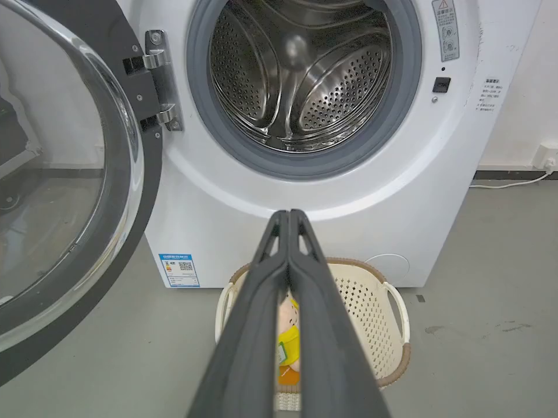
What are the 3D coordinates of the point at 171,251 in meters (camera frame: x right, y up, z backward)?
(-0.222, -0.089, -0.601)

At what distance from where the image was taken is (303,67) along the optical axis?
2.398 ft

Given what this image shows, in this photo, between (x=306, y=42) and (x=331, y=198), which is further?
(x=306, y=42)

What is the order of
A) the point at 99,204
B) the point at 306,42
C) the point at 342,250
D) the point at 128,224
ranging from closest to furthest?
the point at 128,224 < the point at 99,204 < the point at 342,250 < the point at 306,42

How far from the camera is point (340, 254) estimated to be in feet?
1.932

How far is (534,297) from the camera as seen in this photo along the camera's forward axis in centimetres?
65.1

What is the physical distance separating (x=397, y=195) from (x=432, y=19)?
272 mm

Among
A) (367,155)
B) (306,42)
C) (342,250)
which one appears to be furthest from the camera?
(306,42)

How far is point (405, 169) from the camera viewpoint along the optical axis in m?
0.484

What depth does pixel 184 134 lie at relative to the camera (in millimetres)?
467

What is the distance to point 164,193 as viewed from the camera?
1.682 ft

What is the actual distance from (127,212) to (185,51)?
24.2cm

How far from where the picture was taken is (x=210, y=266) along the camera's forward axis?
62.3 centimetres

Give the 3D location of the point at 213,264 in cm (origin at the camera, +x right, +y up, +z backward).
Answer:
(-14.0, -11.9, -61.8)

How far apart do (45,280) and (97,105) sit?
0.663 feet

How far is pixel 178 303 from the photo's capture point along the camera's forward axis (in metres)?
0.677

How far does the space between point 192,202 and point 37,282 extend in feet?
0.814

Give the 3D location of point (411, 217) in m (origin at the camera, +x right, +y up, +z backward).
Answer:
(0.252, -0.017, -0.526)

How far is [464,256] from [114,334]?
897mm

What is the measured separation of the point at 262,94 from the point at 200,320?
57.6 cm

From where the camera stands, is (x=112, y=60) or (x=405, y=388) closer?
(x=112, y=60)

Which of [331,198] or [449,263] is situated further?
[449,263]

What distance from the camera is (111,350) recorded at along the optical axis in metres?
0.595
